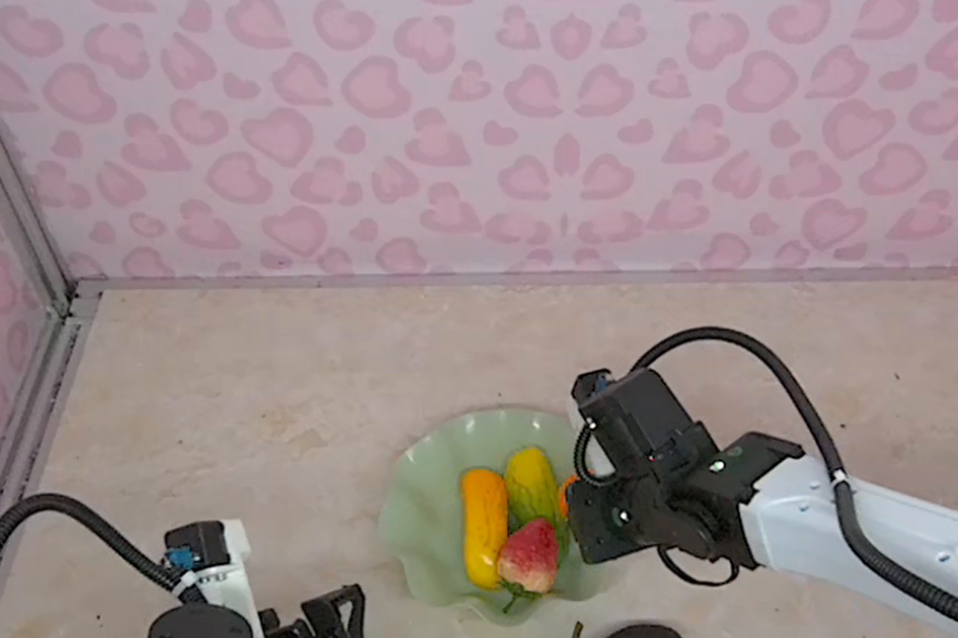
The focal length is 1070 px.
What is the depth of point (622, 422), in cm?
74.4
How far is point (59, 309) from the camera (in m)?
1.257
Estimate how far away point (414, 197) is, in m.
1.178
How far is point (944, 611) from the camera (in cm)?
47.4
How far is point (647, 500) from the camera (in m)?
0.761
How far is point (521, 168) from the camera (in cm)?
115.6
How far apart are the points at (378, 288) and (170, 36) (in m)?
0.353
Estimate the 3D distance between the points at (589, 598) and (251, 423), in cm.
41.2
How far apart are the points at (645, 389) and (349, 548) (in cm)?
40.3
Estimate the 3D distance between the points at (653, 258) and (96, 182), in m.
0.630
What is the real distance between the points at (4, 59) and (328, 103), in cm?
31.5
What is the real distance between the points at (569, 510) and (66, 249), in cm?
73.7
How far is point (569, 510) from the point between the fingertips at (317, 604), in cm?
20.6
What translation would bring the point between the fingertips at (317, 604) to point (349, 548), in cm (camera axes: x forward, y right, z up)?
22.0, -0.9, 0.5
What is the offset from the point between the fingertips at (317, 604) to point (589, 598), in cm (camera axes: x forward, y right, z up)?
13.5, 21.2, -2.5
